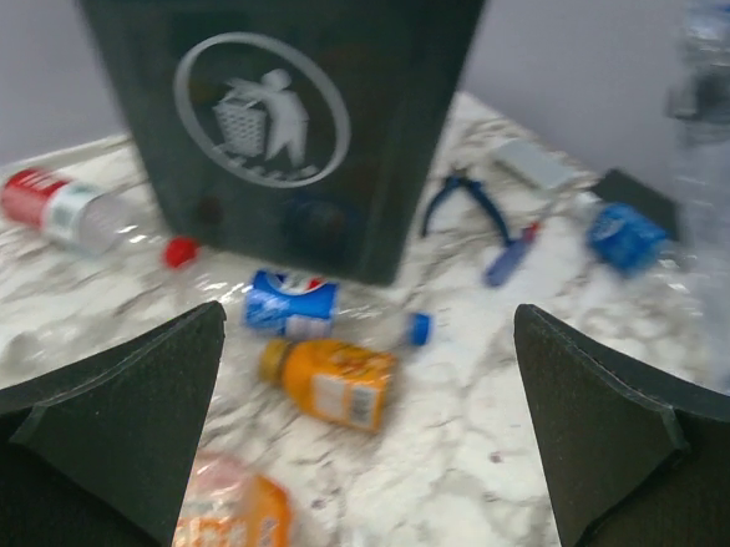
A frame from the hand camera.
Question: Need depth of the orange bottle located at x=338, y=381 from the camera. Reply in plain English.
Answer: I'd say 37.7 cm.

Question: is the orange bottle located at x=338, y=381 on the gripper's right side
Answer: nope

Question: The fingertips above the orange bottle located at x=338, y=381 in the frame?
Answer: Yep.

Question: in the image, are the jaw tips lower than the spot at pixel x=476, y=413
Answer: Nope.

